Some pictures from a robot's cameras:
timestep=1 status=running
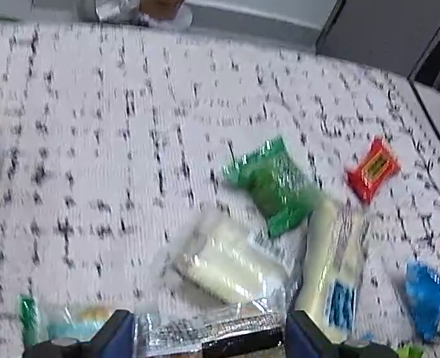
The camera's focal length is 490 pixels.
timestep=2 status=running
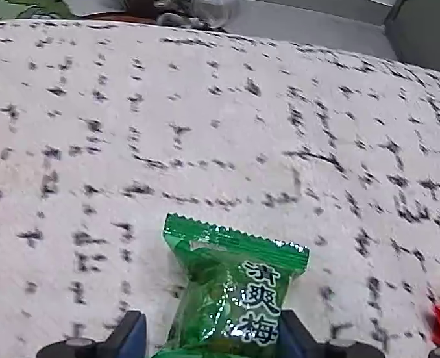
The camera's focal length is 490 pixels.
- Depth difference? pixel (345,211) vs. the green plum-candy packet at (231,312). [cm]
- The gap is 6.8 centimeters.
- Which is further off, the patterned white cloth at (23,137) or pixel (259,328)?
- That's the patterned white cloth at (23,137).
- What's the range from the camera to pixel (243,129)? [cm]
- I'd say 23.8 centimeters.
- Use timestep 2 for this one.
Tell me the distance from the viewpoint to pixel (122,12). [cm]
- Pixel (122,12) sits about 107.1 centimeters away.
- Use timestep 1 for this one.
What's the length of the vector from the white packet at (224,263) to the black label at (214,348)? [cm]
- approx 13.1 centimeters
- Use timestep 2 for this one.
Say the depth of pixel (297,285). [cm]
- I'd estimate 18.9 centimeters.
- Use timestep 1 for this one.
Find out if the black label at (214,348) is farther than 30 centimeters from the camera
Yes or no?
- No
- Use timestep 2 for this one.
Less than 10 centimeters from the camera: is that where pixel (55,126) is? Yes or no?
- No
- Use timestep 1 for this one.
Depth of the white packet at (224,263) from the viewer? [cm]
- Close to 27.0 centimeters.
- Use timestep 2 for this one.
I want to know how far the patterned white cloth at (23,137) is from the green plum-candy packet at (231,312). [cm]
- That's roughly 13.3 centimeters.
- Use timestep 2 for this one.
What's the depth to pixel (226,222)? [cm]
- Approximately 20.7 centimeters.
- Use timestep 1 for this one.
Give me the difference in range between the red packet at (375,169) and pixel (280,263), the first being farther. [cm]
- Around 9.8 centimeters deeper.
